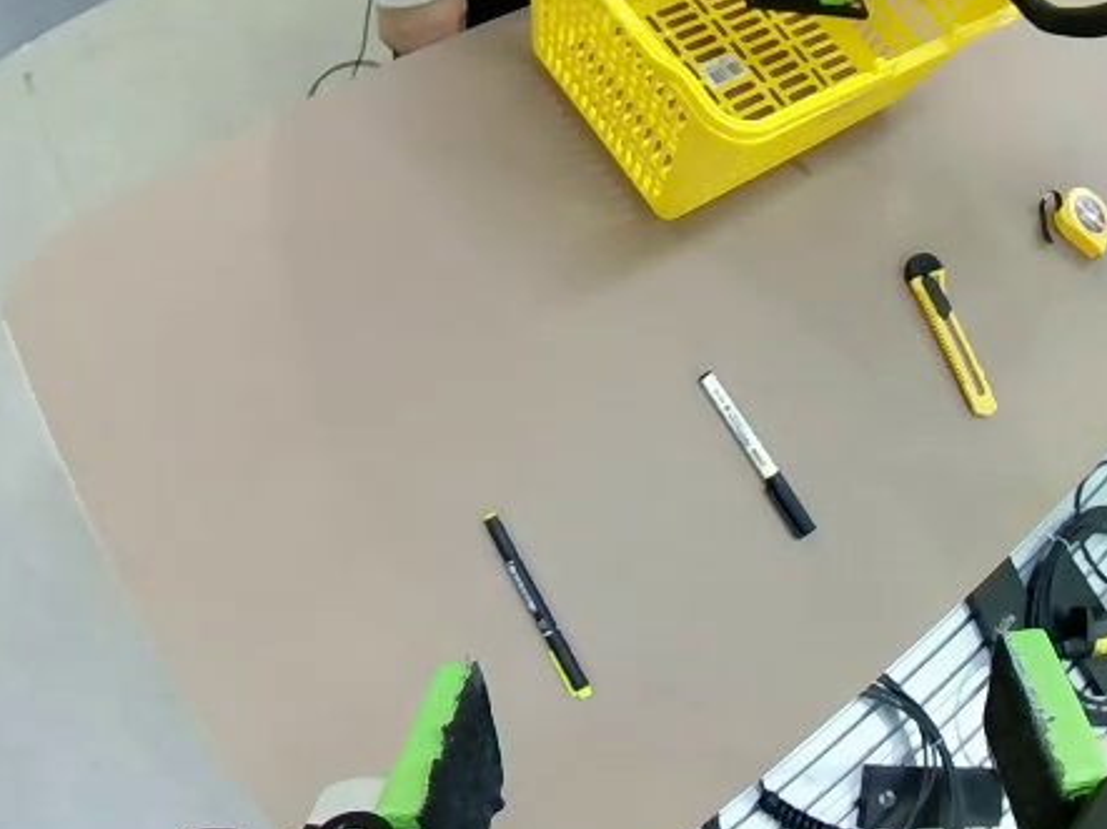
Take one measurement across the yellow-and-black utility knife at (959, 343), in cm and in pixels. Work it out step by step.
Physical size: about 14.3 cm
Endpoints: (916, 257), (993, 412)
Apparent size = sqrt((993 - 916)^2 + (412 - 257)^2) = 173 px
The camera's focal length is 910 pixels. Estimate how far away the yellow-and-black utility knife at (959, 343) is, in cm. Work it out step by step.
Depth = focal length * physical size / apparent size = 910 * 14.3 / 173 = 75.2 cm
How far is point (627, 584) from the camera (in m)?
0.596
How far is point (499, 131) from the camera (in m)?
0.669
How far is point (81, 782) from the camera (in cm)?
113.7
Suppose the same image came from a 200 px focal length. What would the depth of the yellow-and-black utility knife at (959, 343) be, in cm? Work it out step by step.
Depth = focal length * physical size / apparent size = 200 * 14.3 / 173 = 16.5 cm
